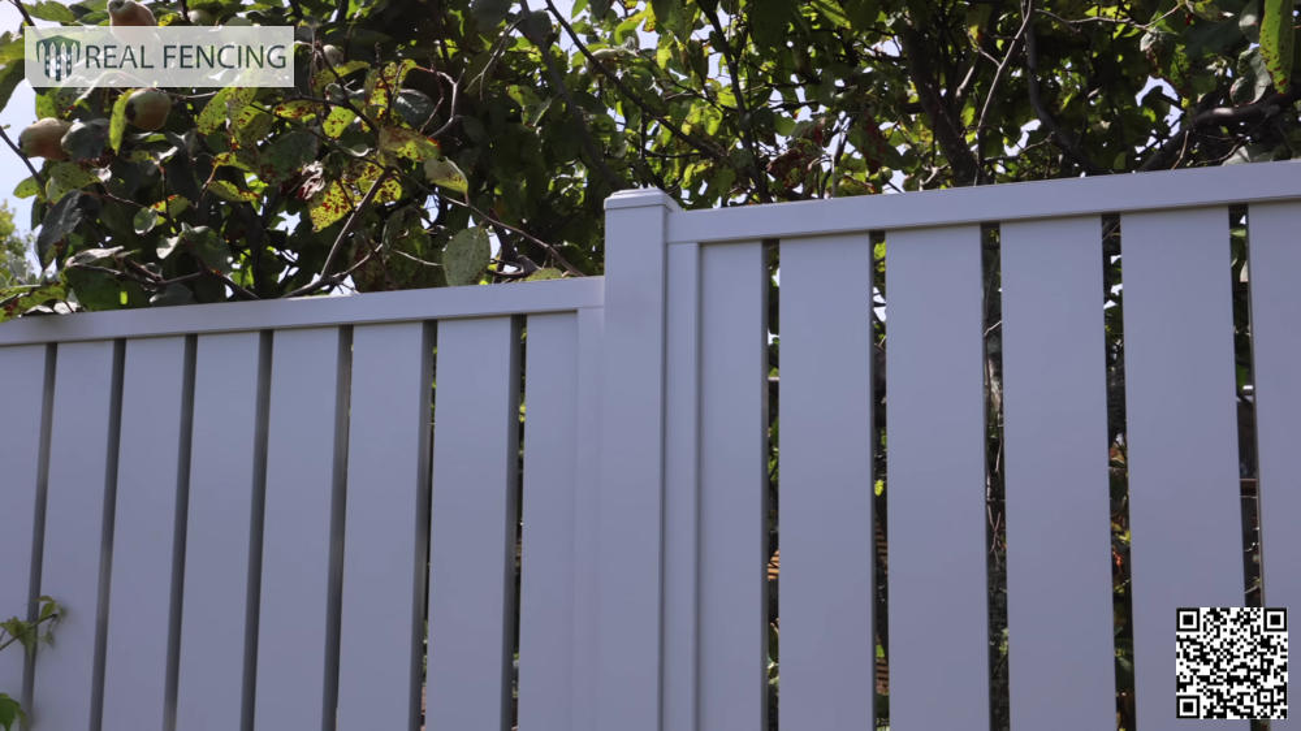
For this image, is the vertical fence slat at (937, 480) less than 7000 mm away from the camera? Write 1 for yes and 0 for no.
1
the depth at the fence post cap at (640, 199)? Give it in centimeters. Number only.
341.9
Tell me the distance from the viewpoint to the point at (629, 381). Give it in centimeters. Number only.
333.9
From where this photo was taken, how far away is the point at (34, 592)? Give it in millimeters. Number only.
3917
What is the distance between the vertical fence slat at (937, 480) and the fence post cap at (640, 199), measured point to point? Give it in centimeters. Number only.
84.6
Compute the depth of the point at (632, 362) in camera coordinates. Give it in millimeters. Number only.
3342
